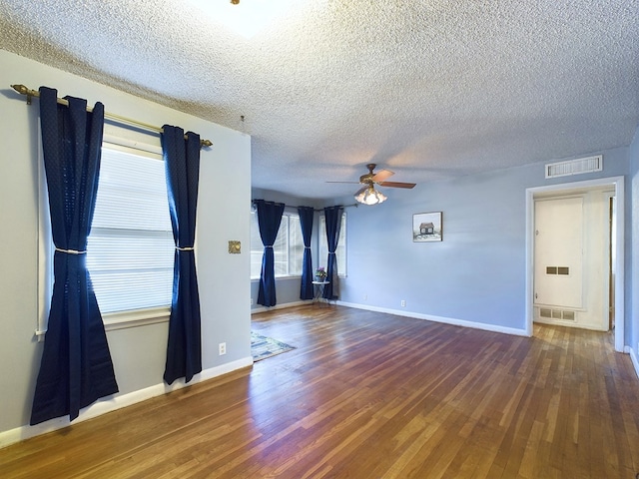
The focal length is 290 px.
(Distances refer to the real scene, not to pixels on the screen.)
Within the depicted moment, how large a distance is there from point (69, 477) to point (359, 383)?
2.14m

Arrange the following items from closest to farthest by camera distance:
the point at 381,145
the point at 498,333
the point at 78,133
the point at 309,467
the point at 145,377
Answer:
the point at 309,467
the point at 78,133
the point at 145,377
the point at 381,145
the point at 498,333

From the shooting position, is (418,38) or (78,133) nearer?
(418,38)

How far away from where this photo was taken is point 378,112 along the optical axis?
264 centimetres

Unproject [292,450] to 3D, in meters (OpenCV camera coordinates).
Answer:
(-0.18, 1.36, 1.84)

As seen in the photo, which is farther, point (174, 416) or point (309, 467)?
point (174, 416)

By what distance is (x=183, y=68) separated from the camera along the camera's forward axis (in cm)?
204

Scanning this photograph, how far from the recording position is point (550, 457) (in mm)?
1786

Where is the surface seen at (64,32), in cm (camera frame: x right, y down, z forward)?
(-152, -124, 171)

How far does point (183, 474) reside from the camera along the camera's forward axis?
1.64m

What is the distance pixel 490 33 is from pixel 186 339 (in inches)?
126

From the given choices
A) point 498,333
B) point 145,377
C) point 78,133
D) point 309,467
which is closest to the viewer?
point 309,467

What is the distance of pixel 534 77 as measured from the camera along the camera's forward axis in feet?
6.86

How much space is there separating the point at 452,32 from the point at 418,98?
0.73m

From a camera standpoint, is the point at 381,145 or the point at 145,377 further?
the point at 381,145

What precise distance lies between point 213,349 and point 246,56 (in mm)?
2587

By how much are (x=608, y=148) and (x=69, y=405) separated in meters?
6.03

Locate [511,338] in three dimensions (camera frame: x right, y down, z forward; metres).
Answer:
(2.77, 1.43, 4.12)

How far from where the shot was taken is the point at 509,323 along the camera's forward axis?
4.36 m

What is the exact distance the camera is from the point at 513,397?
2.51 metres

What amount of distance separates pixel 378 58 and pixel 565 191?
3.93 meters

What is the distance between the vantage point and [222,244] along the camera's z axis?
2.95 m

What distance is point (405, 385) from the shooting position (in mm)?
2730
